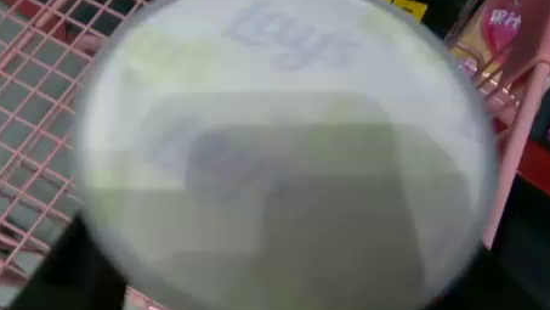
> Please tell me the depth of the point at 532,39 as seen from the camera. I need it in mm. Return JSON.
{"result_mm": 211}
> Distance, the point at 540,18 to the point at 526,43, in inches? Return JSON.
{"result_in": 0.5}
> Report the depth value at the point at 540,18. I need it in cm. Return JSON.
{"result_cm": 21.6}
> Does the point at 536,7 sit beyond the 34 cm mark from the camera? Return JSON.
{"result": false}
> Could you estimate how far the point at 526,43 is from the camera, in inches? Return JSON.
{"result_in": 8.5}
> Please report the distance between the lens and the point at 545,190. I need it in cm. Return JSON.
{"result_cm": 47.0}
